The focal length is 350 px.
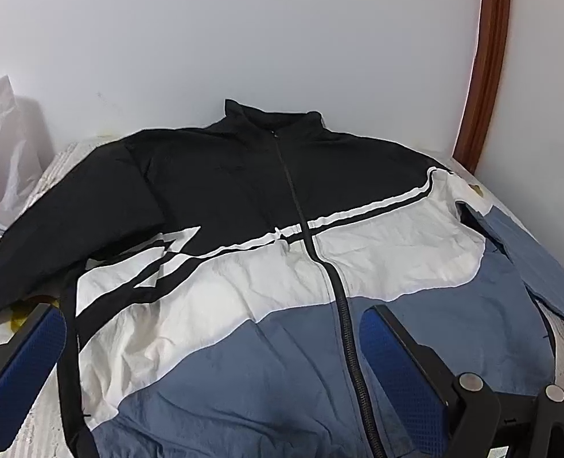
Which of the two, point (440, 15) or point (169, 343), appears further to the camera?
point (440, 15)

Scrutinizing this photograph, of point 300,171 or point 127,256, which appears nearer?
point 127,256

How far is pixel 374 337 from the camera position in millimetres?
105

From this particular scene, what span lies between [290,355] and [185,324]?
0.107 m

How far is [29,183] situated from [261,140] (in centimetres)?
49.1

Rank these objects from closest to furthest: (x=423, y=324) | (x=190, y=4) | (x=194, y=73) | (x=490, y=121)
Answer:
(x=423, y=324) → (x=190, y=4) → (x=194, y=73) → (x=490, y=121)

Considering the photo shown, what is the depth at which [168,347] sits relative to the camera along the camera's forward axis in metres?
0.301

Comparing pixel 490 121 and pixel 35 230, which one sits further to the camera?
pixel 490 121

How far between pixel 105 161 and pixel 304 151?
1.217 feet

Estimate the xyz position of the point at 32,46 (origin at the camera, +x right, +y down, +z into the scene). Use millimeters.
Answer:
(-477, -361, 497)

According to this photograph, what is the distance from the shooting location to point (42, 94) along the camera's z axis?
1.837 feet

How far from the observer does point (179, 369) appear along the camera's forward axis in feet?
0.927

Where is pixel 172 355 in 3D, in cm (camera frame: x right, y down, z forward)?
(-9.4, 11.6, 29.5)

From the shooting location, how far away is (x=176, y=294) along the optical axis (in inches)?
14.07

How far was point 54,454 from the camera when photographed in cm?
19.3

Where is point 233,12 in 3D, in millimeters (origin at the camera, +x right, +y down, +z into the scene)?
(-75, -405, 570)

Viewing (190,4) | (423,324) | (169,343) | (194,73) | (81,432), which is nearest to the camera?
(81,432)

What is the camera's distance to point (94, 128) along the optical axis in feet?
2.087

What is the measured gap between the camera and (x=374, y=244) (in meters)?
0.477

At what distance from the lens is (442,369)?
0.258ft

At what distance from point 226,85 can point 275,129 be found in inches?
5.33

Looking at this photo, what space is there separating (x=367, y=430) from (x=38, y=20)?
0.807 metres
